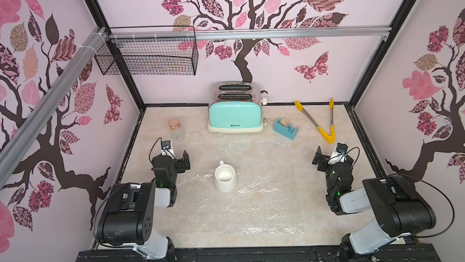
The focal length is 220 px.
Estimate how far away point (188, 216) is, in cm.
85.8
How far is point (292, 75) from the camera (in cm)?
114.7
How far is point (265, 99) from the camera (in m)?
1.060
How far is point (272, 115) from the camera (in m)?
1.204
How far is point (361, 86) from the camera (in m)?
1.158
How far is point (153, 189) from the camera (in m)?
0.527
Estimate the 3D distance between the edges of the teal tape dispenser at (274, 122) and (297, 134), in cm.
11.8
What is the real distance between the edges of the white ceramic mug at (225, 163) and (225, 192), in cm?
12.3
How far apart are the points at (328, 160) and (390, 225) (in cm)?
36.8
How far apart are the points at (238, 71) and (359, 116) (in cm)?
71.9
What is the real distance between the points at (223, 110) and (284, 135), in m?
0.323
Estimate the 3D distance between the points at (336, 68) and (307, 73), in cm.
14.5
